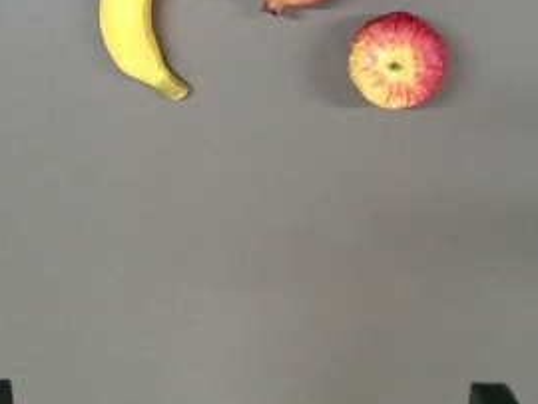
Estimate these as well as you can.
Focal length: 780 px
Suppose the apple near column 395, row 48 gets nudged to the right in the picture; would it end up more centred? no
To move the apple to the centre of the picture, should it be slid right or left? left
